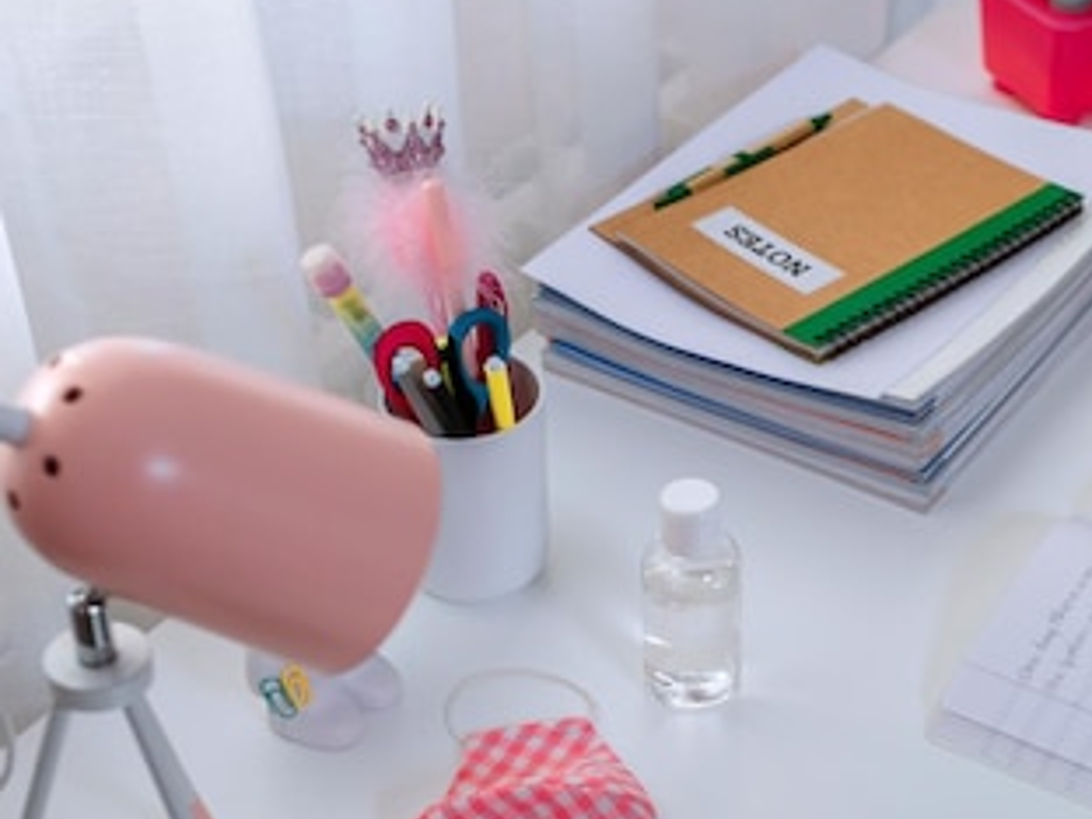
Tell me how long the kraft cover notebook at (841,225) is, end to end.
Answer: 0.25 m
